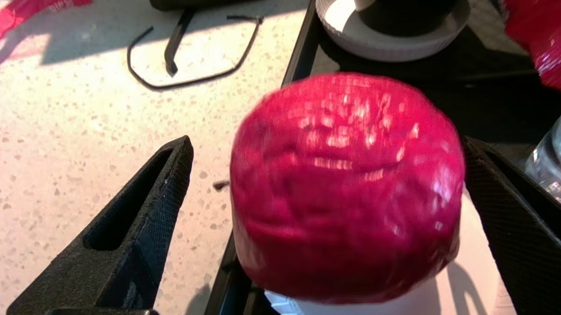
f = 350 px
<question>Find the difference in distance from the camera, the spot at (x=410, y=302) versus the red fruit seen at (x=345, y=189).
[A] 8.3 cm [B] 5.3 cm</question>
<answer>B</answer>
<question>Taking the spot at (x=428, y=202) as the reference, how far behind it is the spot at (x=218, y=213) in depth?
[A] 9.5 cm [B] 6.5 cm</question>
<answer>A</answer>
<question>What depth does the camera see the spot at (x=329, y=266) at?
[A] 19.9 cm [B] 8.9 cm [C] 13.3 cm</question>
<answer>B</answer>
